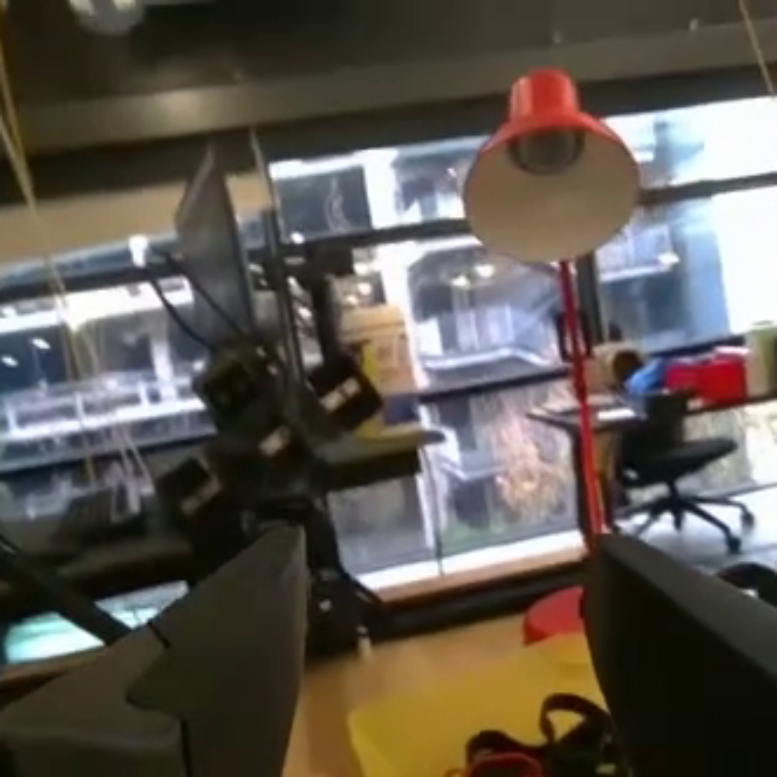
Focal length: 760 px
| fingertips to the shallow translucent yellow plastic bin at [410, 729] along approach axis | 29.5 cm. |
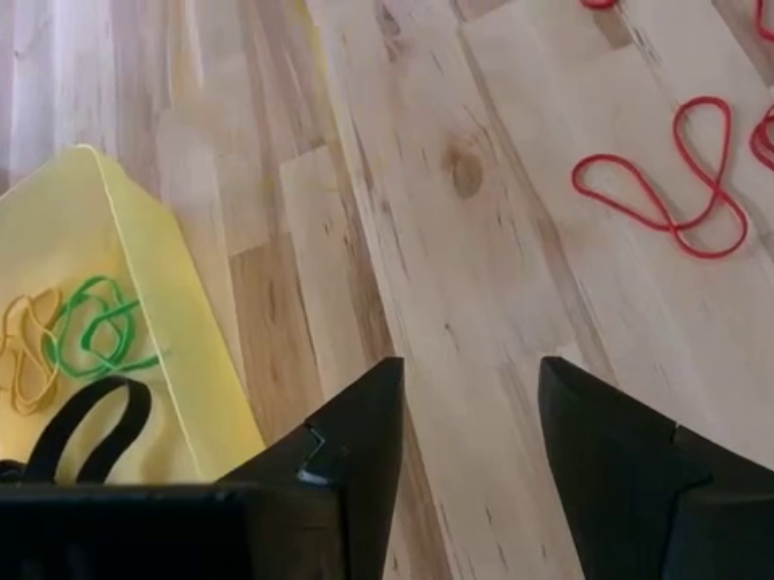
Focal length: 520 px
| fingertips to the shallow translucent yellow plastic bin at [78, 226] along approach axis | 22.5 cm. |
